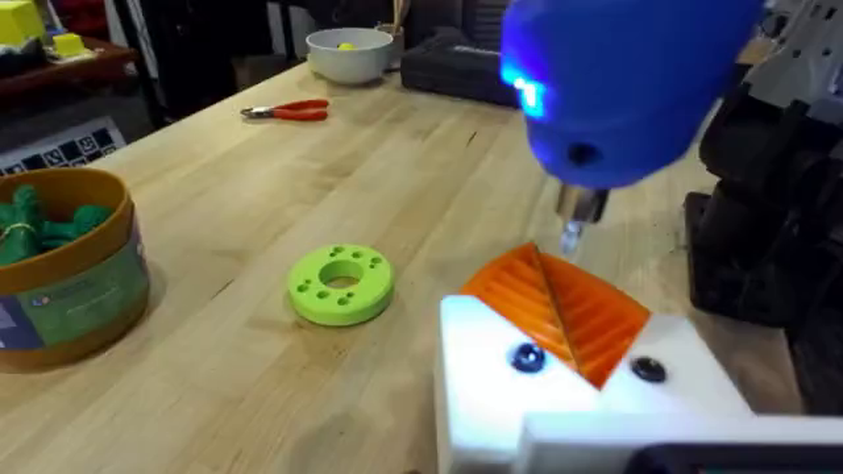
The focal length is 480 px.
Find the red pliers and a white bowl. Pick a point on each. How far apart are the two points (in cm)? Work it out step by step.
Red pliers: at (306, 111), depth ≈ 74.3 cm
White bowl: at (356, 66), depth ≈ 80.5 cm
Offset in the image plane ≈ 11.5 cm
Depth offset = 80.5 - 74.3 = 6.2 cm
Distance = √(offset in the image plane² + depth offset²) = √(11.5² + 6.2²) = 13.1 cm
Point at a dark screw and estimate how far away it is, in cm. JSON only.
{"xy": [528, 357], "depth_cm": 11.4}
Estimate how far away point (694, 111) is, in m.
0.090
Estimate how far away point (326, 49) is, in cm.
78.5
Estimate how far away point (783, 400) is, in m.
0.339
